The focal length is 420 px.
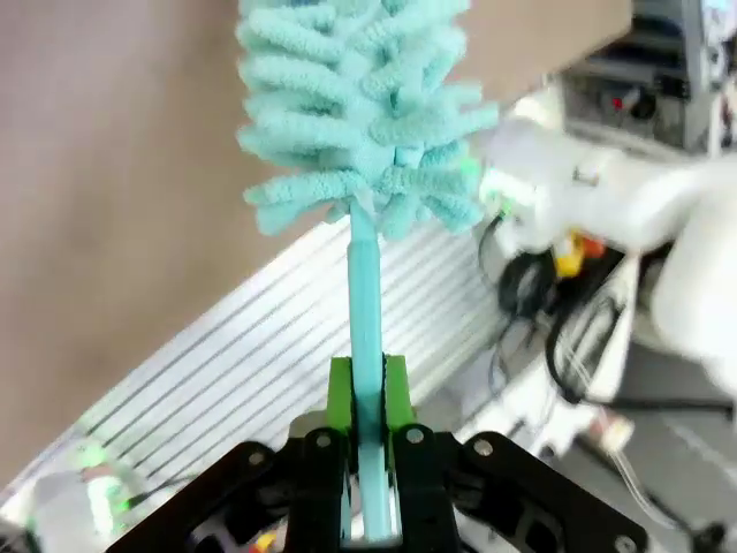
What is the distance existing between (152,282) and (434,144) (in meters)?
0.23

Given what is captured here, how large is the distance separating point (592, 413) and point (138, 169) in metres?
1.21

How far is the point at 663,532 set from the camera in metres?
1.58

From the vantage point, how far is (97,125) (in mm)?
199

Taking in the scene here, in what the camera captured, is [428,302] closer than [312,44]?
No

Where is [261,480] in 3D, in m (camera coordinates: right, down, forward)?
(-0.027, 0.050, 0.094)

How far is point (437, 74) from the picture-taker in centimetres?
11.1

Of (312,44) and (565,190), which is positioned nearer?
(312,44)

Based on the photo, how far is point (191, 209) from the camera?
25.6cm

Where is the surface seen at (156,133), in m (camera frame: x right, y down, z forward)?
(-0.131, -0.092, 0.222)

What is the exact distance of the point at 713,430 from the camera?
1.79 meters

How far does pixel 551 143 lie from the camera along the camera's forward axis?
0.49 meters

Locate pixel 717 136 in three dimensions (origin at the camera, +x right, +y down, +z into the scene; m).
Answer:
(1.211, -0.508, 1.022)

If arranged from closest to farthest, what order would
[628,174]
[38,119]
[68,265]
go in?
[38,119] → [68,265] → [628,174]

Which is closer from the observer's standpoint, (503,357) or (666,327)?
(666,327)

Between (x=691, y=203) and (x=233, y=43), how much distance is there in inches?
18.46

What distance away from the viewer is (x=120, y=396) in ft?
1.40

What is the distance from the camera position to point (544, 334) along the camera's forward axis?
2.530 feet

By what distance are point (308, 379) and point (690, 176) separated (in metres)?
0.56

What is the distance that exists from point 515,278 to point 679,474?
7.176ft

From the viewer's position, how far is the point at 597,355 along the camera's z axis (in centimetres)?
81.4

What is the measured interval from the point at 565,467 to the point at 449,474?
2597mm

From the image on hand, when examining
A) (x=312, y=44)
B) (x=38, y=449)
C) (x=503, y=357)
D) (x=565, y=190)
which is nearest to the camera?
(x=312, y=44)
